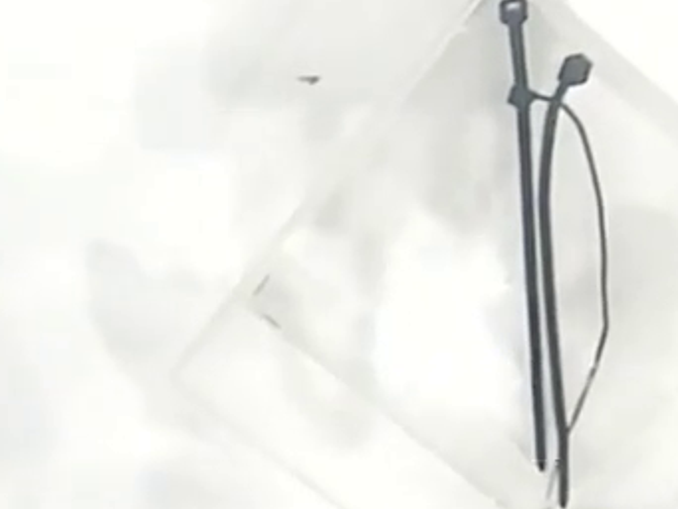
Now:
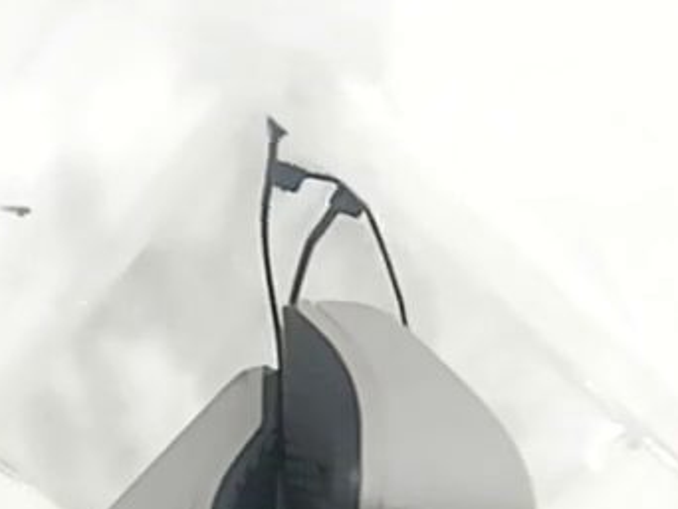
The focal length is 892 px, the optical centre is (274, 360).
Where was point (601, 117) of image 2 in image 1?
out of view
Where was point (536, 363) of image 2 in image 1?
out of view
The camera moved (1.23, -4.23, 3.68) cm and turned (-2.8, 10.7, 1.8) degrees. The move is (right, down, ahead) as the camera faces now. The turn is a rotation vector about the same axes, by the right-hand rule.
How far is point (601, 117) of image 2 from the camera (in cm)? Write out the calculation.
In image 1: out of view, so can't triangulate
Depth by eye: about 12.8 cm
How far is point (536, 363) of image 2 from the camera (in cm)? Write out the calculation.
In image 1: out of view, so can't triangulate
Depth by eye: about 14.5 cm
